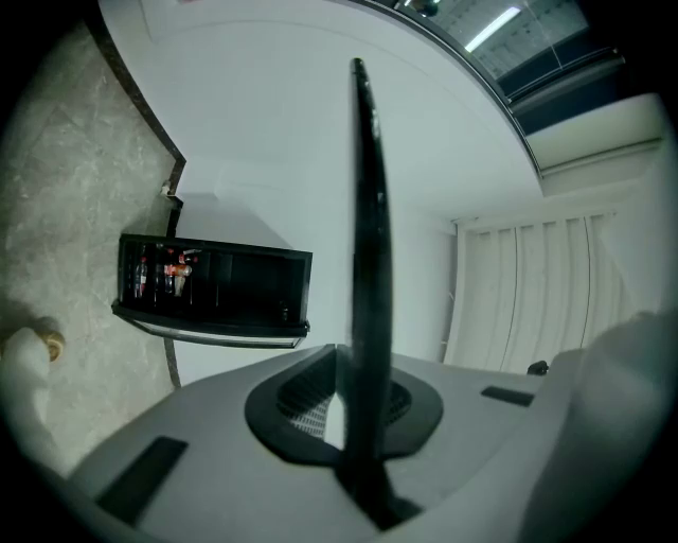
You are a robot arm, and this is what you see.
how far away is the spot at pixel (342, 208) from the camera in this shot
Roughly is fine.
It's roughly 115 cm from the lens.
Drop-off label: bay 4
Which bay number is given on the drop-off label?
Bay 4
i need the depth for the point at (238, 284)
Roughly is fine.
Estimated at 85 cm.
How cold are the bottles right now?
I can't tell from the photo.
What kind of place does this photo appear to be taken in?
It appears to be an indoor room with pale walls and a grey, marbled floor.
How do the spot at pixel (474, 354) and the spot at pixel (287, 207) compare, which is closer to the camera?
Closer: the spot at pixel (287, 207)
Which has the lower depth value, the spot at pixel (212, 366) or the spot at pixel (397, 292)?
It looks like the spot at pixel (212, 366) is nearer.
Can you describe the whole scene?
This is a wide, round-edged view of a room that appears turned on its side. A black cabinet holding a few bottles stands against a pale wall, with a grey floor at the left and a bright light at the upper right. A long dark piece and a grey surface with black patches fill much of the foreground.
